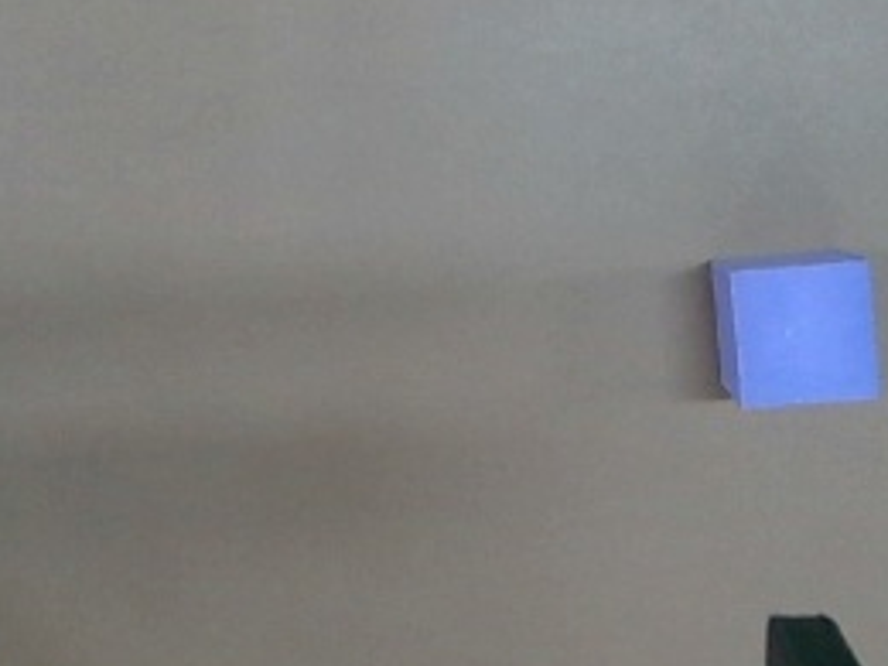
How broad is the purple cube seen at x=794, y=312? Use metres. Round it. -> 0.06
